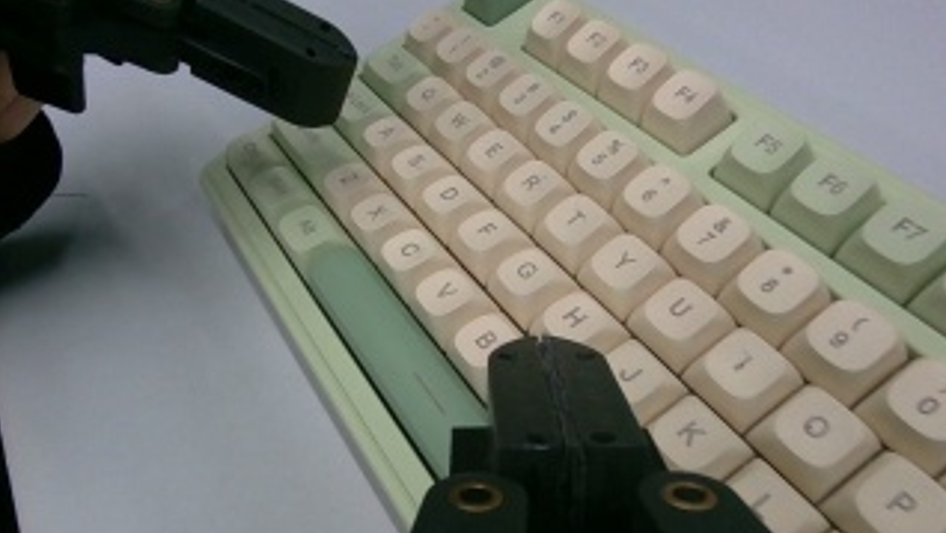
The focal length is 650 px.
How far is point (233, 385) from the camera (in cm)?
20.0
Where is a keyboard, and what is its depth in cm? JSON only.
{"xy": [548, 189], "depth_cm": 17.5}
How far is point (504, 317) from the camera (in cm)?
16.0
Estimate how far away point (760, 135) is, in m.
0.160
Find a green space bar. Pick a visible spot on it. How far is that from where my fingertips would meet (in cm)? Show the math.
Where the fingertips would meet: pixel (535, 385), depth ≈ 11.2 cm
Green space bar: pixel (429, 400), depth ≈ 15.0 cm
Ahead = object depth - fingertip depth = 15.0 - 11.2 = 3.8 cm
Right of the fingertips ≈ -2.1 cm
Down from the fingertips ≈ 0.6 cm
Straight-line distance = sqrt(ahead^2 + right^2 + down^2) = sqrt(3.8^2 + (-2.1)^2 + 0.6^2) = 4.4 cm
